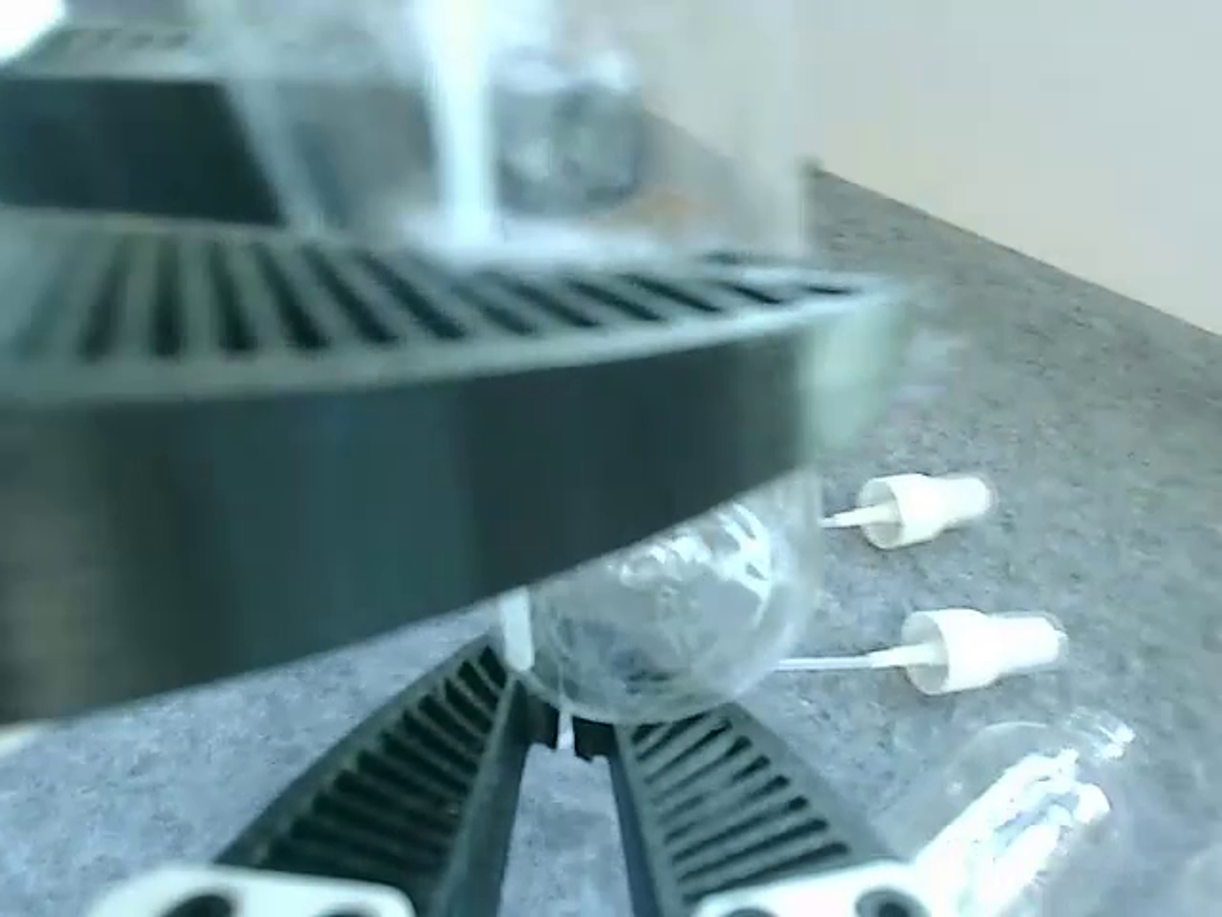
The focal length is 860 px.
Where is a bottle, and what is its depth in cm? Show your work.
Location: (1016, 830)
Endpoints: (884, 813), (1123, 813)
Apparent span = 1123 − 884 = 239 px
Physical span ≈ 6.6 cm
Distance from the camera = focal length × physical span / apparent span = 860 × 6.6 / 239 = 23.7 cm
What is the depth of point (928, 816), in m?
0.23
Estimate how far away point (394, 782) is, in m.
0.09
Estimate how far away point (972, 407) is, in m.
0.36
